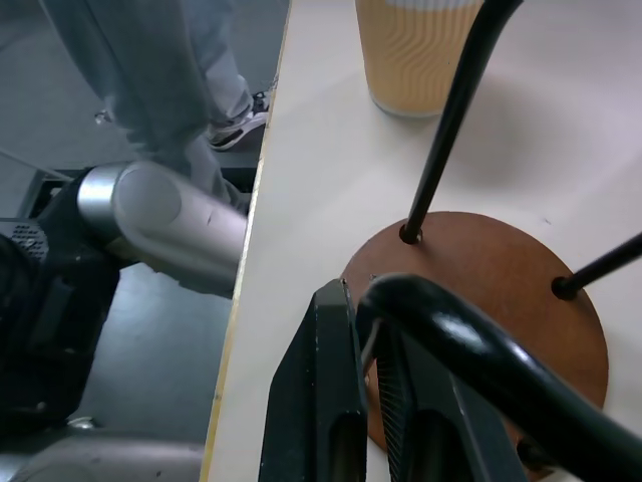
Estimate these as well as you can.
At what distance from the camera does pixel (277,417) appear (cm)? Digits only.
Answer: 6.3
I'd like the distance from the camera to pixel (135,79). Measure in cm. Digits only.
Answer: 70.7
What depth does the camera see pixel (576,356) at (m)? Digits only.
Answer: 0.149
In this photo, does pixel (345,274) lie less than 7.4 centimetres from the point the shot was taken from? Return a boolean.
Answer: False
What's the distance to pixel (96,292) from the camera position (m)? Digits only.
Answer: 0.283
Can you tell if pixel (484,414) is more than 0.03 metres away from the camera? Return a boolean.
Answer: True
